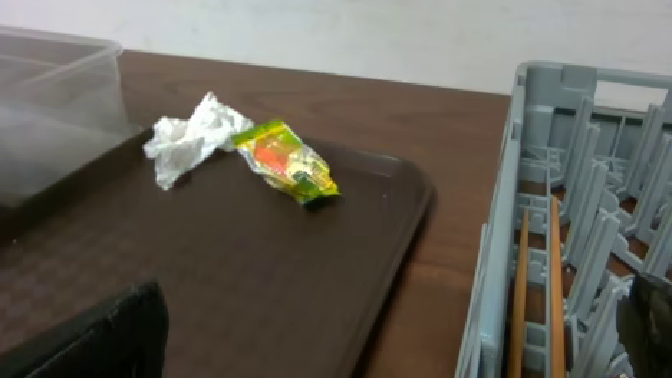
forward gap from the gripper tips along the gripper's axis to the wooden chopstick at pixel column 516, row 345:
12.0 centimetres
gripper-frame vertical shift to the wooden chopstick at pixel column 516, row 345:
13.8 centimetres down
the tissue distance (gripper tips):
38.5 centimetres
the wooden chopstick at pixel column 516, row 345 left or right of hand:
right
